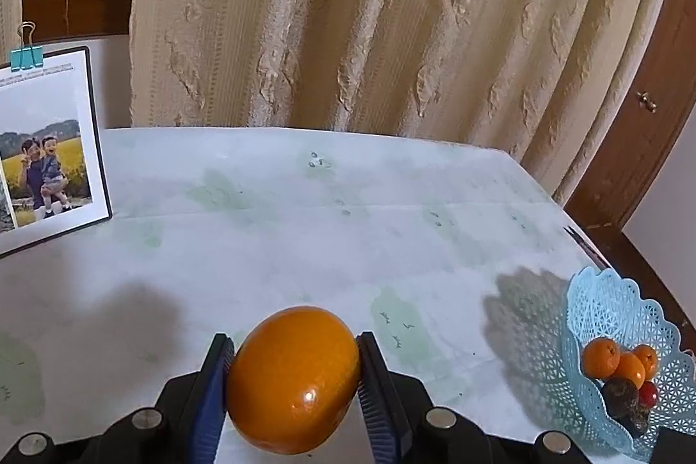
Would the large orange fruit near column 292, row 379 lead if the half-hidden small fruit near column 602, row 356 and the large orange fruit near column 292, row 379 got reeled in toward the camera together? Return JSON.
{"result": "yes"}
If the half-hidden small fruit near column 602, row 356 is towed to the right on screen, is it being pulled toward the large orange fruit near column 292, row 379? Return JSON.
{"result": "no"}
If sunlight bounced off a mirror at the half-hidden small fruit near column 602, row 356 and landed on the large orange fruit near column 292, row 379, which way in the frame would the reflected light travel, left or right? Return JSON.
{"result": "left"}
